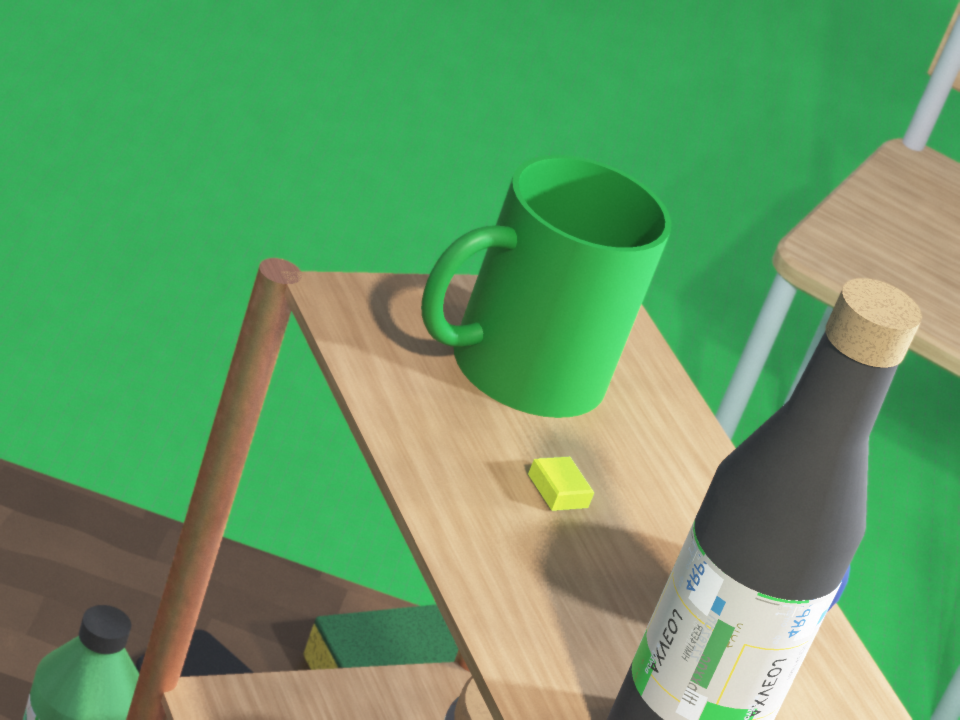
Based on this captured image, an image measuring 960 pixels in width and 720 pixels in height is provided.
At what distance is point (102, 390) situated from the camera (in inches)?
121.73

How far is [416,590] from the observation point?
9.725 ft

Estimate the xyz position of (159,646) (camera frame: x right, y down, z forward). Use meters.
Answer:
(-0.170, 0.152, 1.373)

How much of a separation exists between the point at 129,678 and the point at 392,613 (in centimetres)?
31.6

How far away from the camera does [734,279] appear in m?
3.723

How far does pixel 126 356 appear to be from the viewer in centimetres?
315.9

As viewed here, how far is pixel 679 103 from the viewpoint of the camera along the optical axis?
4108 mm

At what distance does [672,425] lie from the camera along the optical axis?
123.8cm

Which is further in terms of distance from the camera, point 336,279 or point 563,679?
point 336,279

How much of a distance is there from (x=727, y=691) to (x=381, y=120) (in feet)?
9.378

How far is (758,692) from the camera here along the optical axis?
3.245ft

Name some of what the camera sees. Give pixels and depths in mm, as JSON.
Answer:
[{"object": "mug", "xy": [552, 285], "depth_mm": 1172}]

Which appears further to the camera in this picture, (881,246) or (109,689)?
(881,246)

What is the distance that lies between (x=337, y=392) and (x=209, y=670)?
67.5 cm

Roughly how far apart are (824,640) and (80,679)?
599 millimetres

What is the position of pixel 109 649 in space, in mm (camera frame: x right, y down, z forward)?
(-225, 176, 1576)

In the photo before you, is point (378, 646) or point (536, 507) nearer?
point (536, 507)

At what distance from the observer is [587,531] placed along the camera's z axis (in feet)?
3.779
